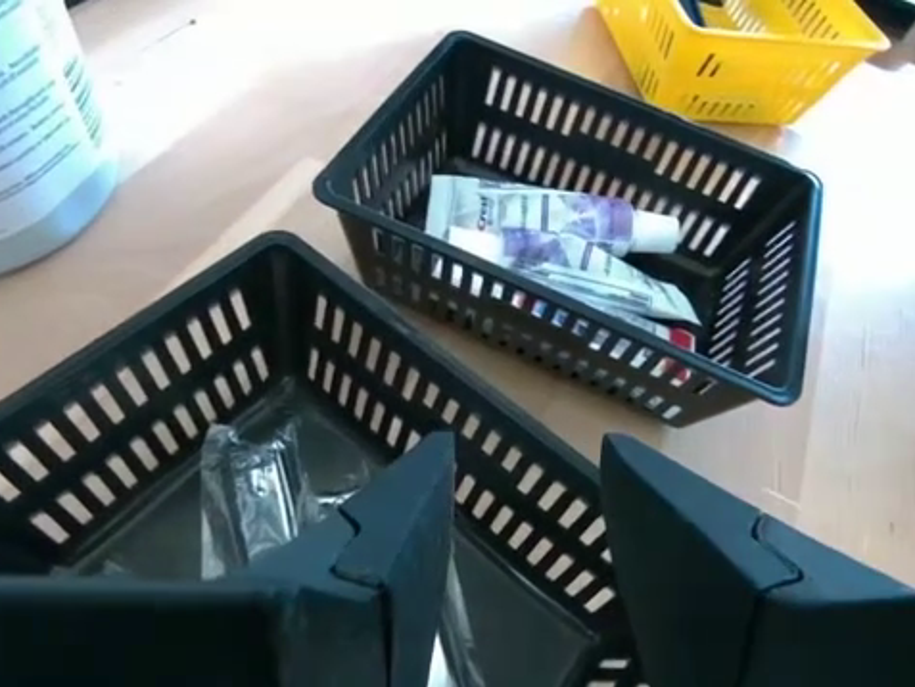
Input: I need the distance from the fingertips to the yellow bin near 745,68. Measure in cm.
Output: About 27.7 cm straight-line.
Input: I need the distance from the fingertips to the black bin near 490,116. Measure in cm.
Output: About 19.2 cm straight-line.
